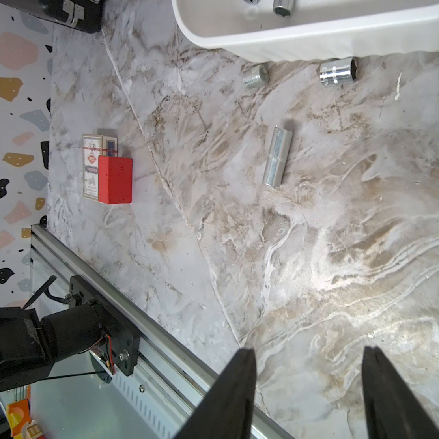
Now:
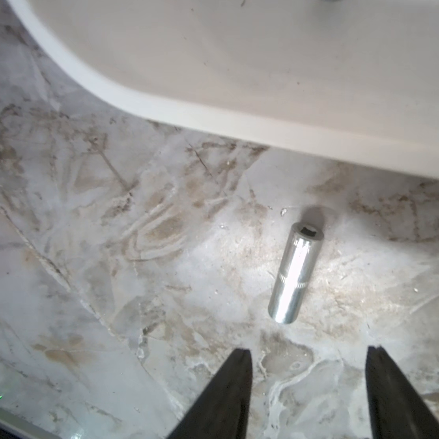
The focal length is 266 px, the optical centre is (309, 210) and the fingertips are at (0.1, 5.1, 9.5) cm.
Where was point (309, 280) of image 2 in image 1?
[287, 164]
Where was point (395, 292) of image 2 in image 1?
[332, 166]
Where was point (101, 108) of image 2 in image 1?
[201, 89]
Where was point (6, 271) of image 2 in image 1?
[145, 190]
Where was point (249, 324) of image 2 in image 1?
[256, 204]
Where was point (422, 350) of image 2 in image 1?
[351, 206]
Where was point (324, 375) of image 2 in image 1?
[296, 237]
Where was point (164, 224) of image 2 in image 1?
[220, 146]
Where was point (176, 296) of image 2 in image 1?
[221, 191]
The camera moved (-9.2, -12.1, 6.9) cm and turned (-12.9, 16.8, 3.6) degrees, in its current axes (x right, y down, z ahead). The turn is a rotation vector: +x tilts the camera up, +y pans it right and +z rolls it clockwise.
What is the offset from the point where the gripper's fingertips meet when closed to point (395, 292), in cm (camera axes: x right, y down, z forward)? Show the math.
Same point in image 1: (332, 166)
Lens distortion: small
With the camera's turn undone = (332, 166) rotated by (12.9, -16.8, -3.6) degrees = (247, 100)
Parallax in y = 100 - 292 = -192 px
Pixels from centre = 100 - 210 = -110 px
Depth = (focal length × move down - pixels from centre × move ahead) / parallax = (266 × (-12.1) - (-110) × 6.9) / (-192) = (-3218.6 - (-759)) / (-192) = -2459.6 / (-192) = 12.8 cm
Right of the camera ≈ 4.1 cm
Down from the camera ≈ 3.7 cm
From the fingertips = (right, down, depth) - fingertips = (4.1, 3.7, 12.8) - (0.1, 5.1, 9.5) = (4.0, -1.4, 3.3) cm
Between the fingers? no
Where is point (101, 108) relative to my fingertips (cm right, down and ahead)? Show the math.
Same point in image 1: (201, 89)
Lens distortion: small, but non-square pixels can throw off triangulation
Depth by eye ≈ 14.3 cm
Right of the camera ≈ -11.3 cm
Down from the camera ≈ -5.1 cm
From the fingertips = (right, down, depth) - fingertips = (-11.3, -5.1, 14.3) - (0.1, 5.1, 9.5) = (-11.4, -10.2, 4.8) cm
Between the fingers? no
